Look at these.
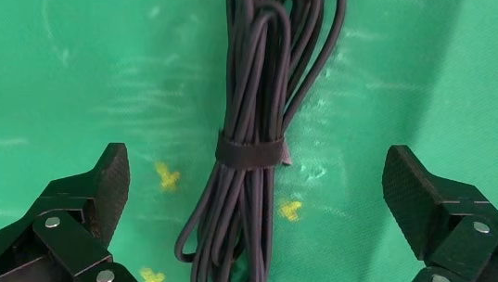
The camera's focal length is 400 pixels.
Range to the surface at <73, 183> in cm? 12.4
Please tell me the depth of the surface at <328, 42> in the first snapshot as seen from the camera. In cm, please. 17.8
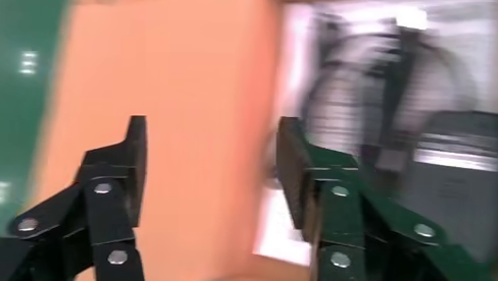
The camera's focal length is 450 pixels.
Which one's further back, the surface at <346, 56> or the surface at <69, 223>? surface at <346, 56>
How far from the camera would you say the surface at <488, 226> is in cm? 23.9
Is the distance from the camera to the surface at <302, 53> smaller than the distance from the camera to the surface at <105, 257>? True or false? False
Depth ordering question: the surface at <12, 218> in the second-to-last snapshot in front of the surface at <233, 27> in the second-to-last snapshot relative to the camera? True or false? False
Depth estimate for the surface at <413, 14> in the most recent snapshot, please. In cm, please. 29.6
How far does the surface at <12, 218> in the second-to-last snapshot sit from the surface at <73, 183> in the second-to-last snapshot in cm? 12.0
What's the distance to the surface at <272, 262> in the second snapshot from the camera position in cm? 33.1
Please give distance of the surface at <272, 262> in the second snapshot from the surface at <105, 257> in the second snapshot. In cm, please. 25.2
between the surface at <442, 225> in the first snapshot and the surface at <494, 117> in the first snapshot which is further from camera surface at <494, 117> in the first snapshot
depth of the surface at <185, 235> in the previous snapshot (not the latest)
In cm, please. 19.7
